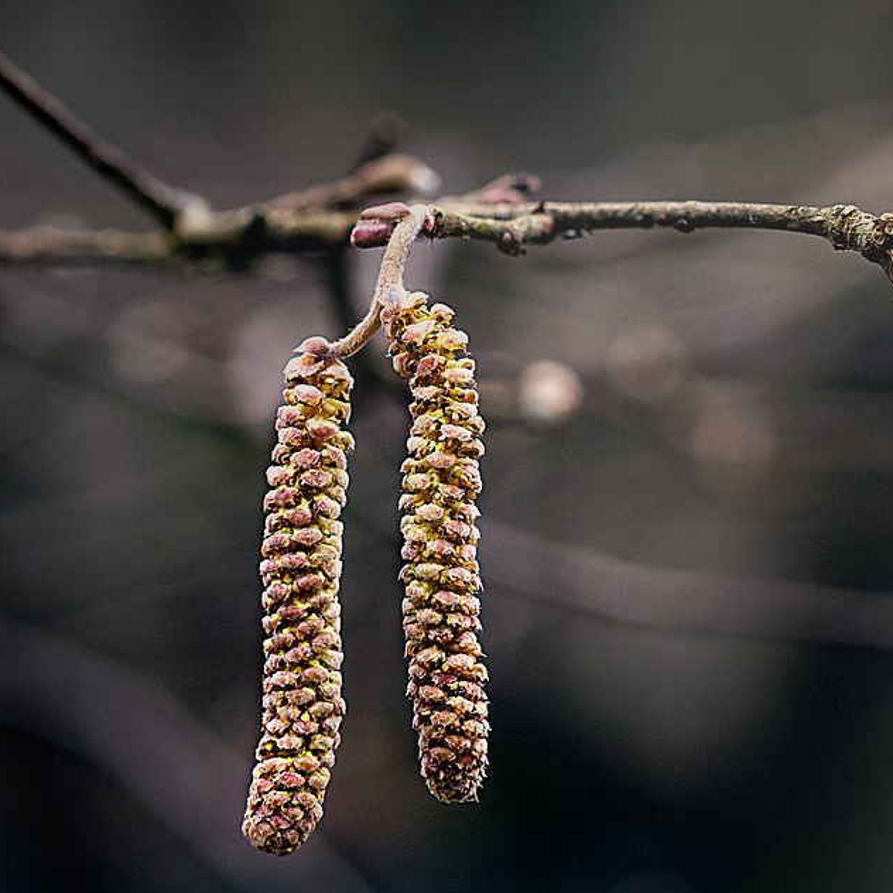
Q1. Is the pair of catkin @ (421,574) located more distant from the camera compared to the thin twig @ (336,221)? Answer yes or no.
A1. no

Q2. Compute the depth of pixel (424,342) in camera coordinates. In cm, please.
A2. ~11.3 cm

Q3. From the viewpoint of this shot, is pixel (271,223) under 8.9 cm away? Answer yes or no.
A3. no

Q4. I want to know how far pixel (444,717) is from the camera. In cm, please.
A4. ~11.0 cm

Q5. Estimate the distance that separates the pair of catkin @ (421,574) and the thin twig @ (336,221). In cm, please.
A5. ~4.8 cm

